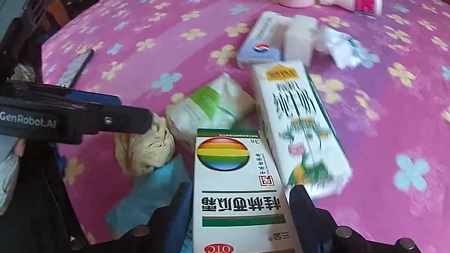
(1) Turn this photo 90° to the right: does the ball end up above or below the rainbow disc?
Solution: above
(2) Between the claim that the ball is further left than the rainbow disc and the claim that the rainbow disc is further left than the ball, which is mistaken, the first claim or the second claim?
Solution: the second claim
